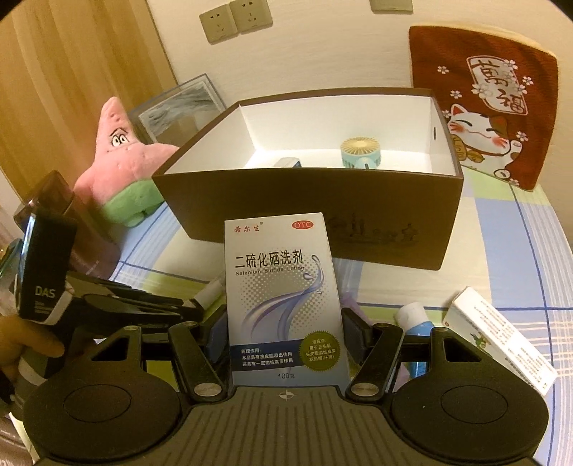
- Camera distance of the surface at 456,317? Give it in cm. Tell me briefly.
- Roughly 19.4 cm.
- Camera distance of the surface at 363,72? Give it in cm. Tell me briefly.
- Roughly 46.3 cm.
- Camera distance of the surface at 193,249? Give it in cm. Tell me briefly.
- Roughly 37.0 cm.
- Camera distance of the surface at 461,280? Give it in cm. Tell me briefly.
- Roughly 23.7 cm.
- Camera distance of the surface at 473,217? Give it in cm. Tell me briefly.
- Roughly 28.4 cm.
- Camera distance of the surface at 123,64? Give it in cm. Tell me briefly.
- Roughly 41.5 cm.
